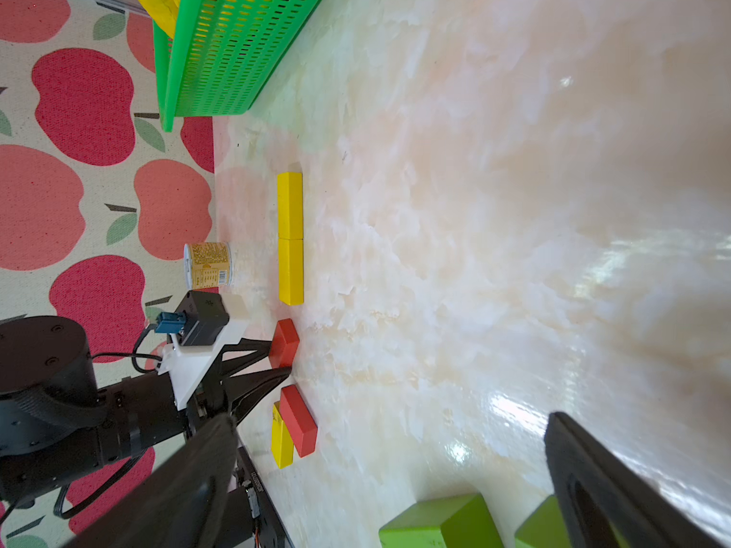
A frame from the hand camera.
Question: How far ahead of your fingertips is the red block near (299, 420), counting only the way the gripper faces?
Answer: 15.0 centimeters

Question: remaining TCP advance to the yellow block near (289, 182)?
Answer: 24.1 centimeters

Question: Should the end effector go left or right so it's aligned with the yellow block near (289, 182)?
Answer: left

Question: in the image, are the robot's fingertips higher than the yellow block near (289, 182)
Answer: no

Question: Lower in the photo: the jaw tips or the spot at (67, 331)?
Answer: the jaw tips

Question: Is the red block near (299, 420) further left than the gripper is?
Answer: yes

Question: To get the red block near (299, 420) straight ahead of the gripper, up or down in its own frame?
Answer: down

